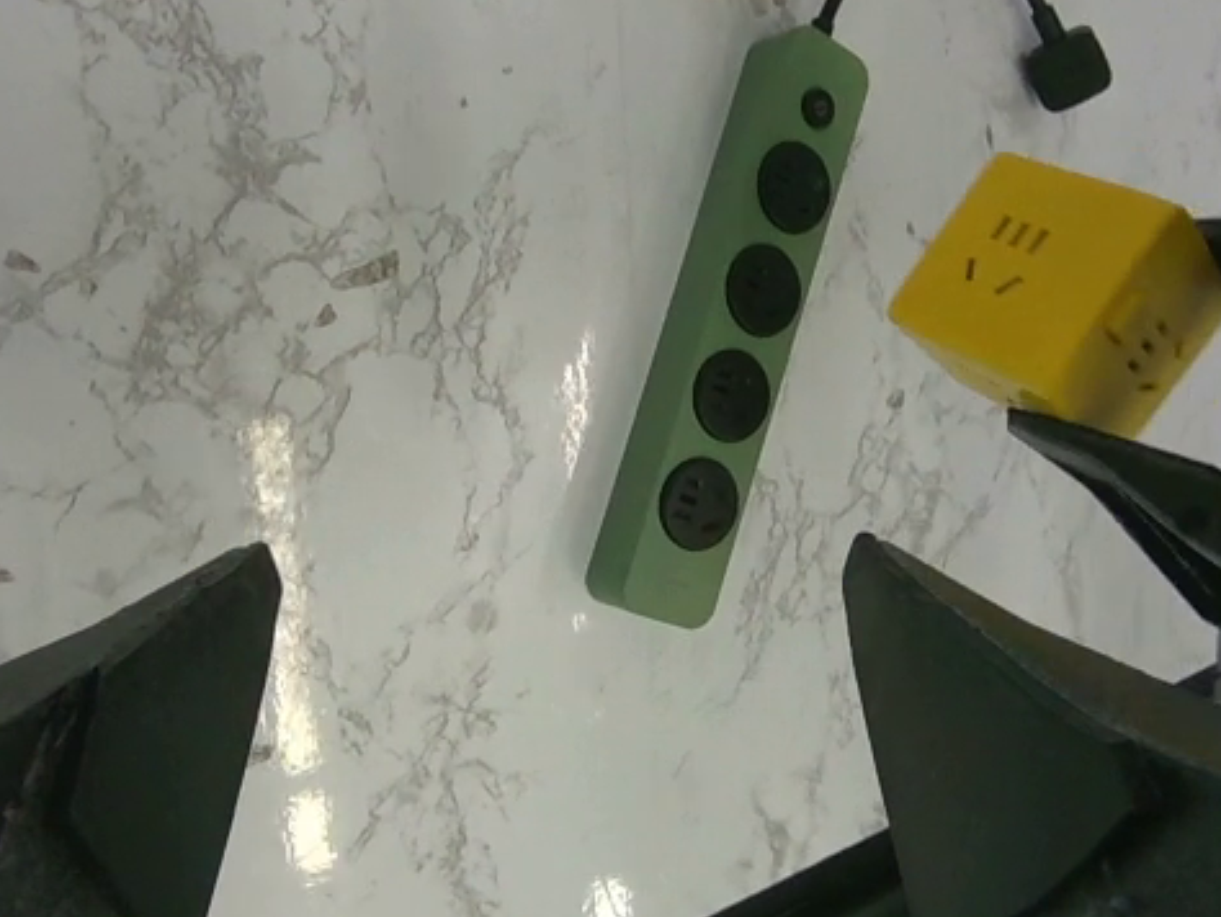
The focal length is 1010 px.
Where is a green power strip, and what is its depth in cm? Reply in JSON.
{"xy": [665, 542], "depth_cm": 39.1}
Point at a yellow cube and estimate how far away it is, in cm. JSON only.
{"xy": [1065, 292], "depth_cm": 26.4}
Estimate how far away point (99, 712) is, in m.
0.093
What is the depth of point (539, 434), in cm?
39.0
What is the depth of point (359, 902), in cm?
36.6
